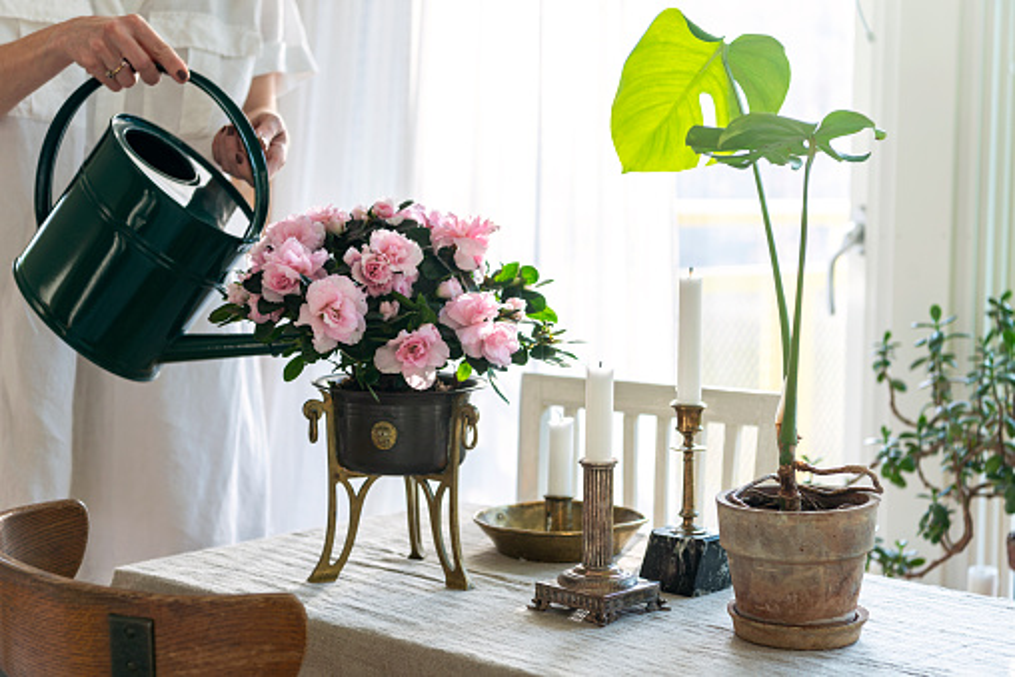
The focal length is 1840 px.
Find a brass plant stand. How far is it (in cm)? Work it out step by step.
Position in the image: (412, 494)
Edges: (328, 488), (456, 502)
Size in the image = sqrt((456 - 328)^2 + (502 - 488)^2) = 129 px
Physical size ≈ 12.1 cm
Depth = focal length * physical size / size in the image = 1840 * 12.1 / 129 = 172.6 cm
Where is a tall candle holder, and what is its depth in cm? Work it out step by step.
Position in the image: (688, 542)
Edges: (686, 596), (688, 404)
Size in the image = sqrt((688 - 686)^2 + (596 - 404)^2) = 192 px
Physical size ≈ 17.8 cm
Depth = focal length * physical size / size in the image = 1840 * 17.8 / 192 = 170.6 cm
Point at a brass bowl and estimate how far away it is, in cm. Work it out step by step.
Position in the image: (548, 544)
Edges: (472, 518), (634, 532)
Size in the image = sqrt((634 - 472)^2 + (532 - 518)^2) = 163 px
Physical size ≈ 16.1 cm
Depth = focal length * physical size / size in the image = 1840 * 16.1 / 163 = 181.7 cm
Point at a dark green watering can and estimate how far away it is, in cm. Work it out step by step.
Position in the image: (138, 244)
Edges: (110, 368), (190, 72)
Size in the image = sqrt((190 - 110)^2 + (368 - 72)^2) = 307 px
Physical size ≈ 27.7 cm
Depth = focal length * physical size / size in the image = 1840 * 27.7 / 307 = 166.0 cm
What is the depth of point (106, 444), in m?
2.313
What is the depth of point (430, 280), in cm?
168.1
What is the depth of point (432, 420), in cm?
169.3
